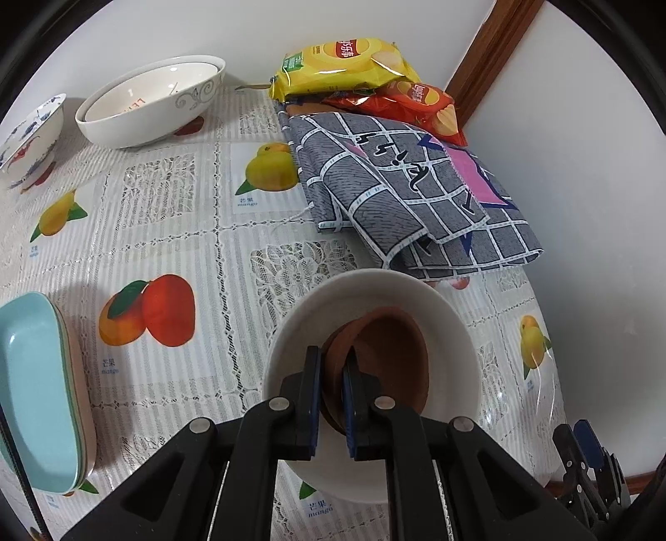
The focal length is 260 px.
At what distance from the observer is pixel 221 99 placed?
0.865ft

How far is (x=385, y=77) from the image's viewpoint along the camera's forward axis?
222 mm

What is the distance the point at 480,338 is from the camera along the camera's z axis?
208 millimetres

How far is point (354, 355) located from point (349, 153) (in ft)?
0.491

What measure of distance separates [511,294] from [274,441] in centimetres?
29.5

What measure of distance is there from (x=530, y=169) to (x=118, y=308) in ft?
1.923

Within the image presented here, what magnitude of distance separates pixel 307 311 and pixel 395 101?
31.1 cm

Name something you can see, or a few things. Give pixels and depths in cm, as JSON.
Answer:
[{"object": "white bowl", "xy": [454, 333], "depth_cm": 14.0}, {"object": "brown dishes", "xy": [396, 358], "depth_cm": 12.6}, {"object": "folded cloth", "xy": [416, 192], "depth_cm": 22.0}]

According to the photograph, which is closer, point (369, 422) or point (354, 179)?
point (369, 422)

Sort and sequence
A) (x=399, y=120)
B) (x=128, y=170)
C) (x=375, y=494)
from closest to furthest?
(x=375, y=494) → (x=128, y=170) → (x=399, y=120)

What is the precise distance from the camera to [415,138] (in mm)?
230

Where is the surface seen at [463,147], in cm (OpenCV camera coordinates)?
(18.6, -19.7, 27.9)

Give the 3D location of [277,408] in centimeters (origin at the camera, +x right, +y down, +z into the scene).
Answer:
(-1.6, 3.7, 7.2)

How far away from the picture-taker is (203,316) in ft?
0.517

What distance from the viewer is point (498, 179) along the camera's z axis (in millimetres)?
387

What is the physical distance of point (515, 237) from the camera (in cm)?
22.5

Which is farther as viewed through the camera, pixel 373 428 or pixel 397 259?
pixel 397 259

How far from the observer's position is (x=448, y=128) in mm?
264
